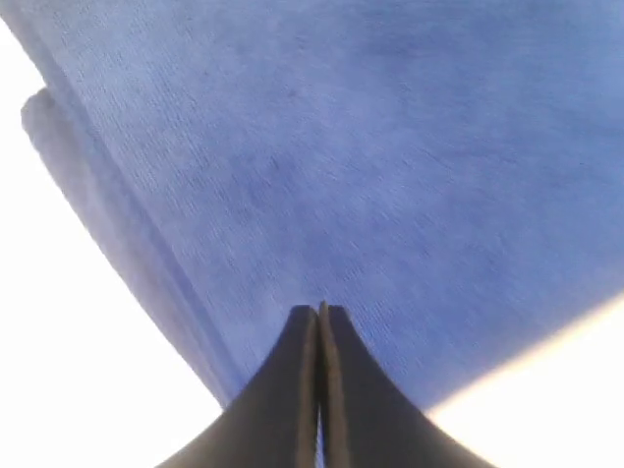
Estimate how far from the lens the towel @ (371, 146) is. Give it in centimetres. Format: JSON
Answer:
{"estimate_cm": 15.6}
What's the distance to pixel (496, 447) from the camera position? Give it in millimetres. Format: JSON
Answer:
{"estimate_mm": 190}
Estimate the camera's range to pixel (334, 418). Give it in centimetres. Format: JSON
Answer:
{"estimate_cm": 7.3}
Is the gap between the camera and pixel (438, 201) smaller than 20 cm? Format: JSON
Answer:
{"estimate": true}
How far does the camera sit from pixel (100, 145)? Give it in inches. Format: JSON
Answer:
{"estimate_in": 5.8}
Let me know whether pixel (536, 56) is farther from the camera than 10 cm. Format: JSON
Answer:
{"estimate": true}
